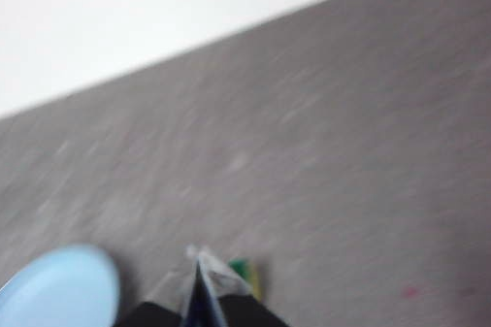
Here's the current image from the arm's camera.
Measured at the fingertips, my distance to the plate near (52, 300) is 424 mm.
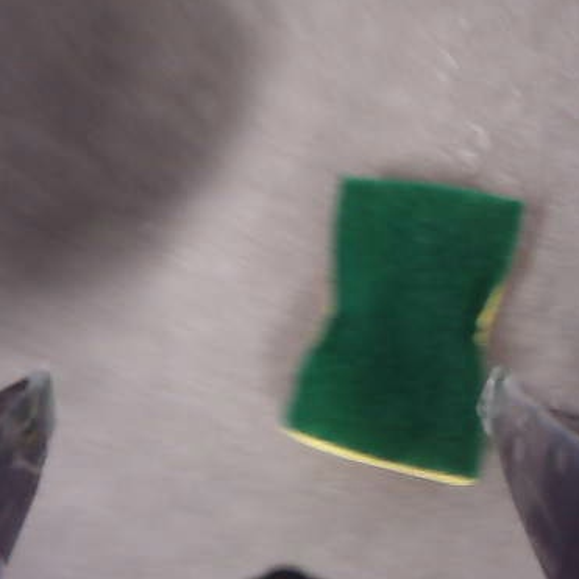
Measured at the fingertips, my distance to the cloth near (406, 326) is 122 mm.
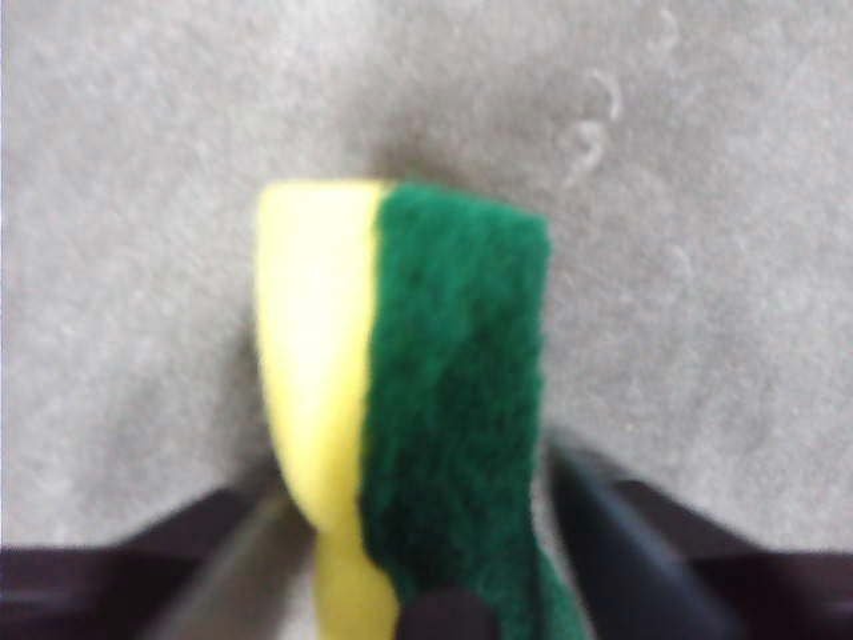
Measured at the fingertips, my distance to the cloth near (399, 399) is 40 mm.
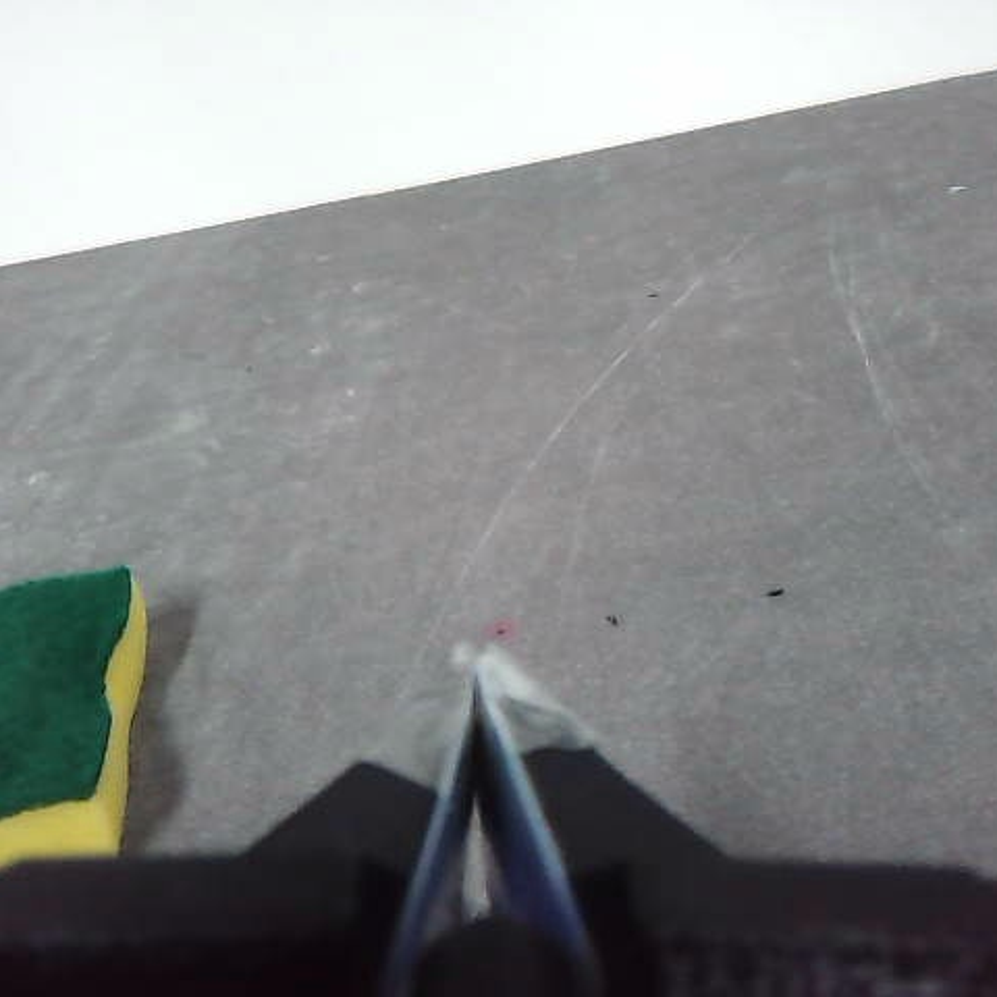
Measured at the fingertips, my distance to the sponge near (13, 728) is 191 mm.
